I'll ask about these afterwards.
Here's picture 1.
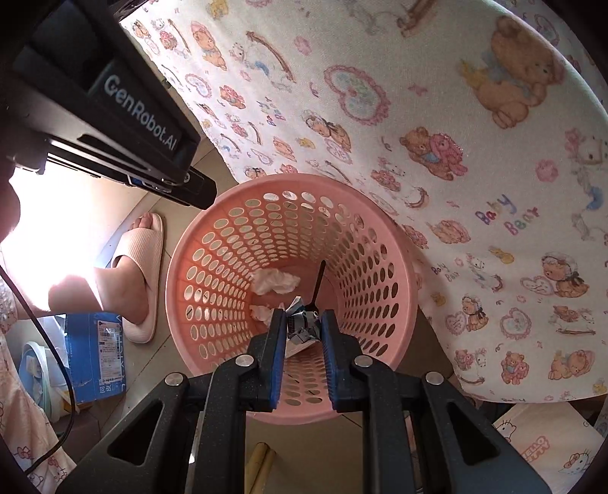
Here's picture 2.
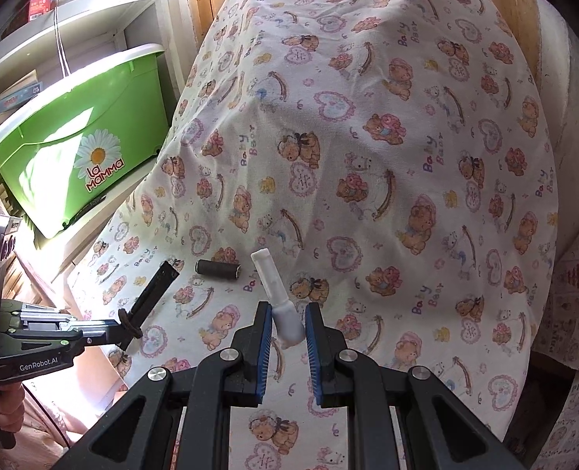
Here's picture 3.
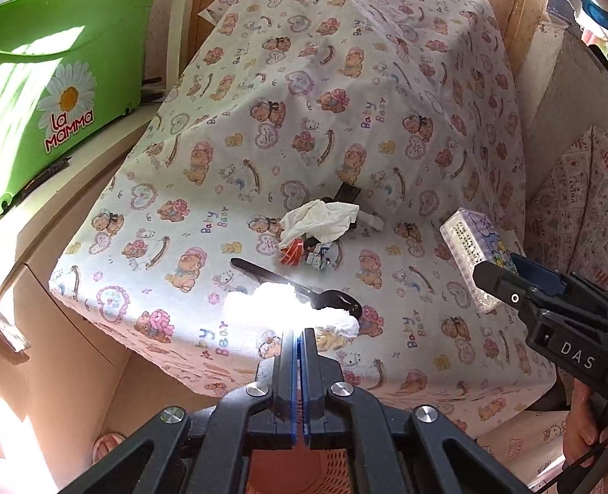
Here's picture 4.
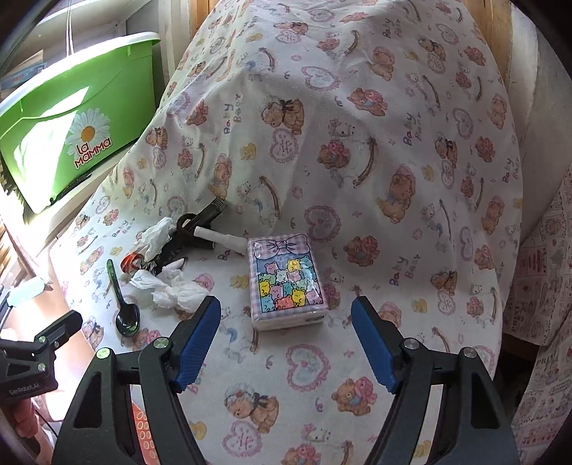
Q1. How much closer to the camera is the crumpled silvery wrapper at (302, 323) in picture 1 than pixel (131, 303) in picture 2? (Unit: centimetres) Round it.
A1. 11 cm

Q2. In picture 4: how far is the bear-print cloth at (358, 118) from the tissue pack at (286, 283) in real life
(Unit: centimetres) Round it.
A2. 13 cm

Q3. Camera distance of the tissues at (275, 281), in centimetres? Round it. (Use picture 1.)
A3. 41 cm

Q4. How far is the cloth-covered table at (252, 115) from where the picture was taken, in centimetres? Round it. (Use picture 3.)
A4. 26 cm

